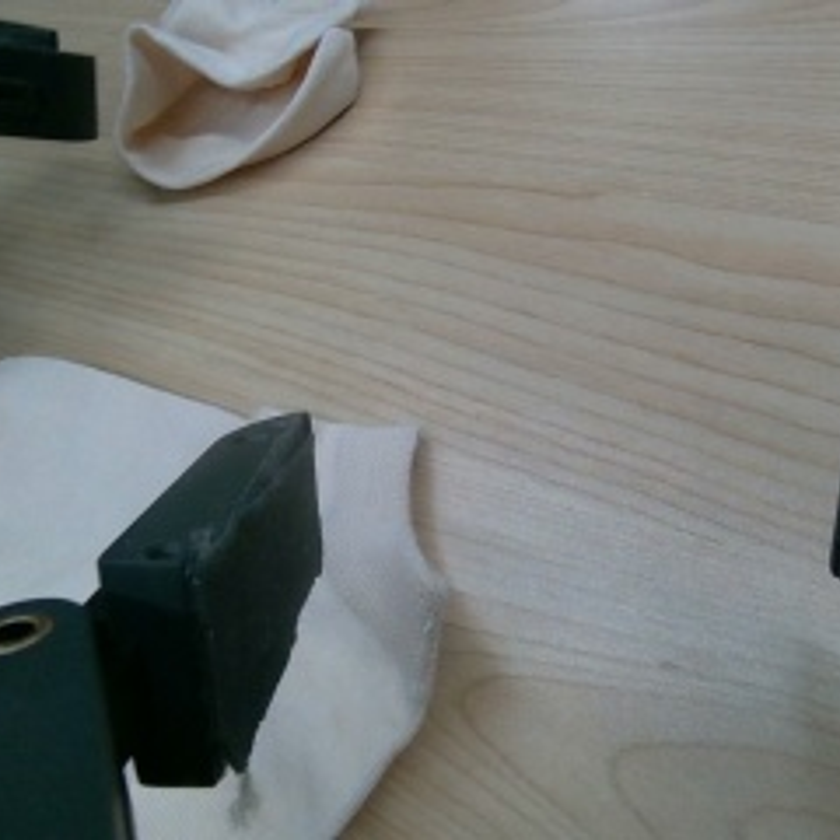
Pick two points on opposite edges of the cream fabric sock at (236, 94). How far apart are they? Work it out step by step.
True size ~ 7.7 cm
Edge pixels: (124, 94), (355, 94)
Size in pixels = 355 - 124 = 231 px
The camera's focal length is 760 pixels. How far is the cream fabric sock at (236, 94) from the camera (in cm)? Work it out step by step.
Distance = focal length * true size / size in pixels = 760 * 7.7 / 231 = 25.3 cm
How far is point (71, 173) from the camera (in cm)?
28.0
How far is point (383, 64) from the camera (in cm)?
26.9
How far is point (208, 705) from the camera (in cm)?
6.8
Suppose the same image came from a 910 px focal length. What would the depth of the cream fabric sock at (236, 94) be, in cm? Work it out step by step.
Distance = focal length * true size / size in pixels = 910 * 7.7 / 231 = 30.3 cm
